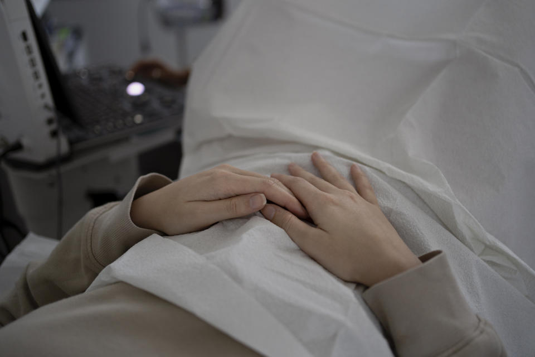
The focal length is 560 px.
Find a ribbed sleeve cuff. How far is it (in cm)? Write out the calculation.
Pixel: (121, 223)
Endpoints: (94, 261), (157, 173)
Apparent span = √((157 − 94)² + (261 − 173)²) = 108 px
True span ≈ 10.0 cm
Depth = focal length × true span / apparent span = 560 × 10.0 / 108 = 51.9 cm
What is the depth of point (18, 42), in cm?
65.4
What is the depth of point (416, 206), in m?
0.532
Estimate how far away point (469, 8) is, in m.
0.622
